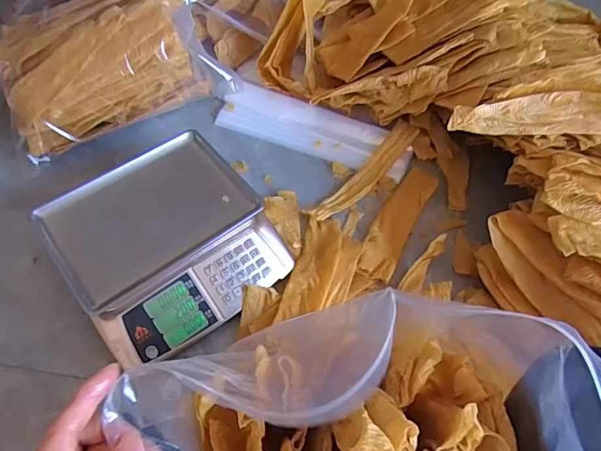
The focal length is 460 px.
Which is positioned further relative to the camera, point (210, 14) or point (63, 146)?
point (210, 14)

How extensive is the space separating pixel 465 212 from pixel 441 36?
36.5 centimetres

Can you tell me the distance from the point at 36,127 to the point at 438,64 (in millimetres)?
782

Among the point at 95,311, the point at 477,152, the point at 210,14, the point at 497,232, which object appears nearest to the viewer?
the point at 95,311

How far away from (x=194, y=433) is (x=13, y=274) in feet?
1.995

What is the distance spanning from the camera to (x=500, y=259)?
77.0 cm

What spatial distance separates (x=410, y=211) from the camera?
36.19 inches

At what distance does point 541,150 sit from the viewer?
2.626 ft

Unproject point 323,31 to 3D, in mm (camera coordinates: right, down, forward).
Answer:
(53, -458, 1094)

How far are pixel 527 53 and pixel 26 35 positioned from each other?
0.936 meters

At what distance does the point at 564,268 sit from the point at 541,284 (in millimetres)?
41

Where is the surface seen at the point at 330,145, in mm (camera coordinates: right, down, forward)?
(64, -173, 1003)

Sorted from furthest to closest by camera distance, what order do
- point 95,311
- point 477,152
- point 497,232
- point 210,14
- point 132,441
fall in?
point 210,14
point 477,152
point 497,232
point 95,311
point 132,441

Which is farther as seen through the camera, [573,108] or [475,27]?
[475,27]

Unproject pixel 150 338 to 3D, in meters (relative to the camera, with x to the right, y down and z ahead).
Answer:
(-0.236, 0.177, 0.730)

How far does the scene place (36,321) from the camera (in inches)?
31.42

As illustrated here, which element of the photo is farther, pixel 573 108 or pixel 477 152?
pixel 477 152

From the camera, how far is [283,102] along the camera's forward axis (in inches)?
41.70

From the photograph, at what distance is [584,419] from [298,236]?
0.637 m

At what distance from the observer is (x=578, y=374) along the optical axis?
0.278m

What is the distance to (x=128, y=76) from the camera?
2.876 feet

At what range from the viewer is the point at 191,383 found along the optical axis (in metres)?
0.280

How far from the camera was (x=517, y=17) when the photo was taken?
969mm
